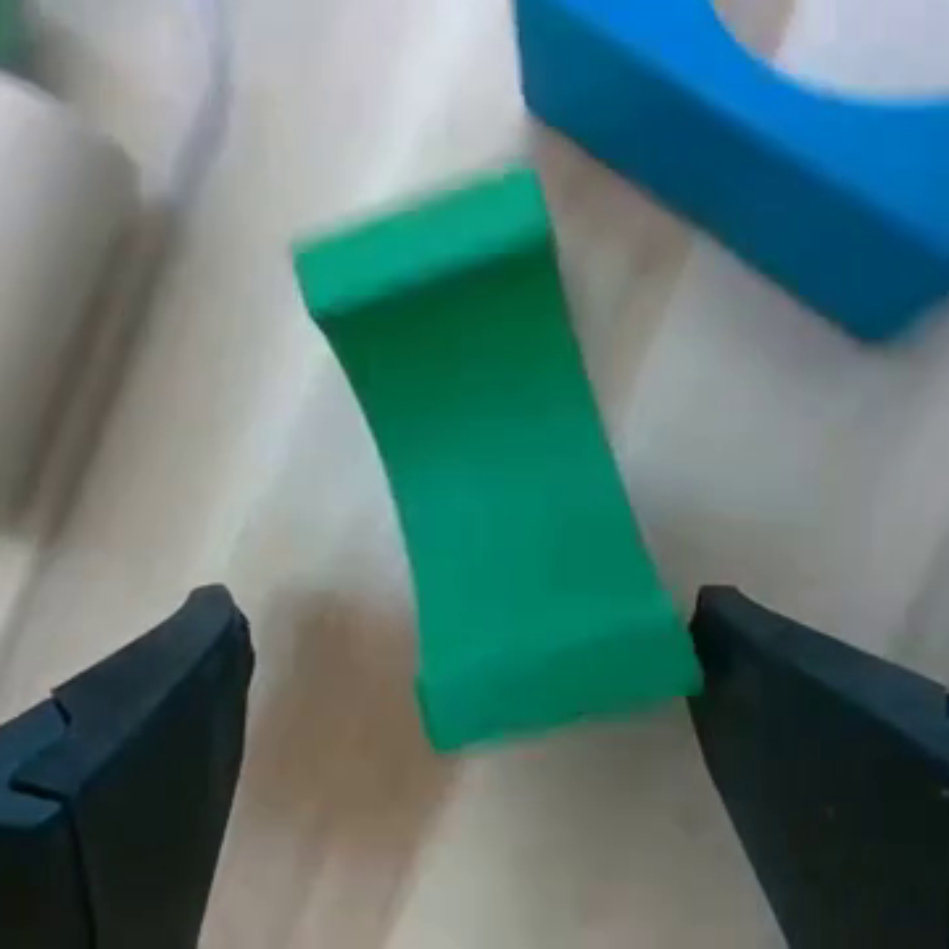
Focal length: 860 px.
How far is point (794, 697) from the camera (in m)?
0.08
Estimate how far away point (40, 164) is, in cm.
11.1
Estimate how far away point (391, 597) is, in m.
0.12
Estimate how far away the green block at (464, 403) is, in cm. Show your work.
Real size ≈ 5.9 cm
Edge pixels: (401, 213), (570, 721)
Size in pixels = √((570 - 401)² + (721 - 213)²) = 535 px
Distance = focal length · real size / size in pixels = 860 · 5.9 / 535 = 9.5 cm
